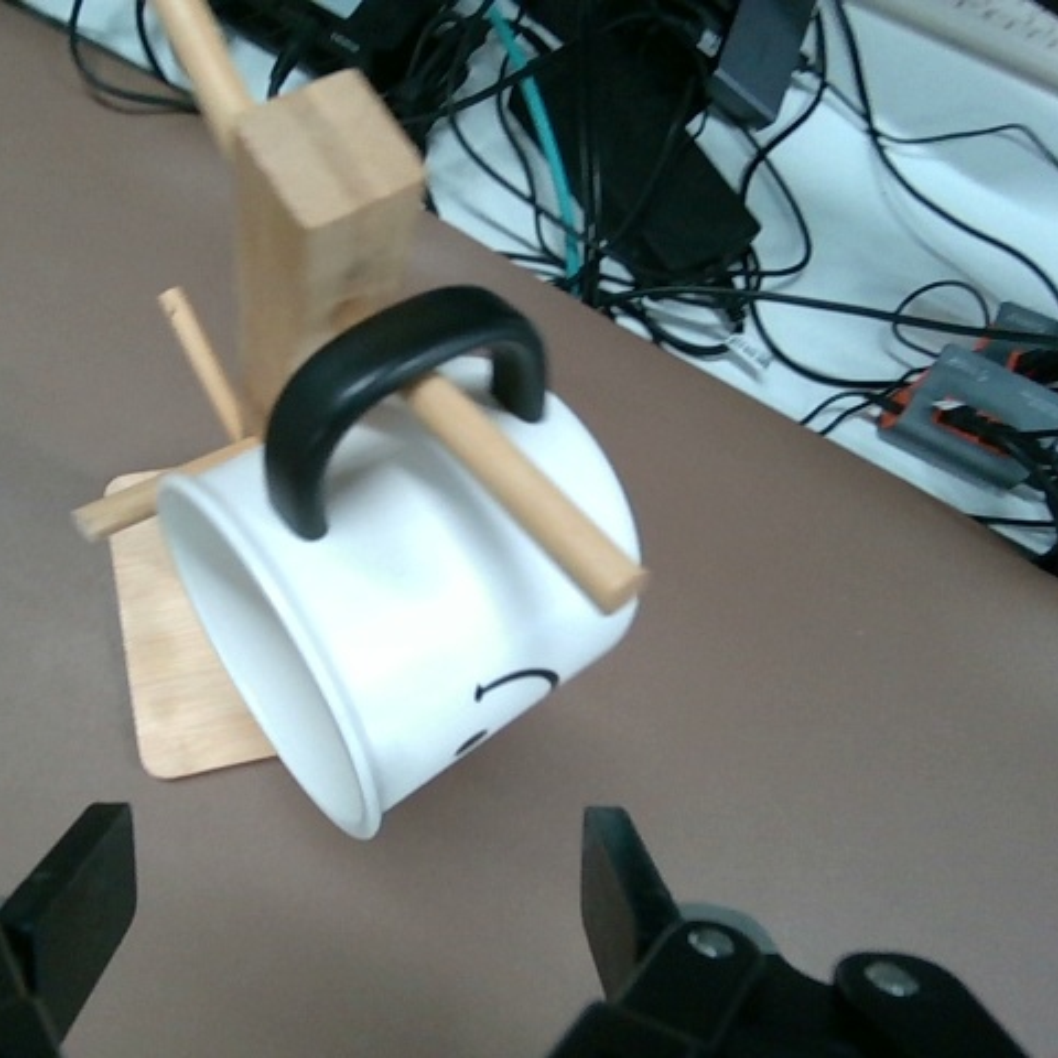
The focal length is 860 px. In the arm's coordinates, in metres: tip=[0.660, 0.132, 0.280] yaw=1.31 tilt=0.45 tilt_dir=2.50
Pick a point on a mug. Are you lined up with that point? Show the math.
Mug: at (386, 618)
Going straight down, the gripper lands at: (295, 843)
Gap right in the picture: about 0.005 m
Gap up in the picture: about 0.046 m
Picture right, in the arm's axes = (cos(yaw), sin(yaw)) = (cos(1.31), sin(1.31)) = (0.258, 0.966)
Picture up, in the arm's axes = (-sin(yaw), cos(yaw)) = (-0.966, 0.258)
Move = gap right * picture right + gap up * picture up = 0.005 * (0.258, 0.966) + 0.046 * (-0.966, 0.258) = (-0.043, 0.017) m
Target = tip + move = (0.660, 0.132) + (-0.043, 0.017) = (0.617, 0.149) m
Length of the move = sqrt((-0.043)^2 + 0.017^2) = 0.046 m
Lined up (within 0.02 m)? 0.046 >= 0.02, so no
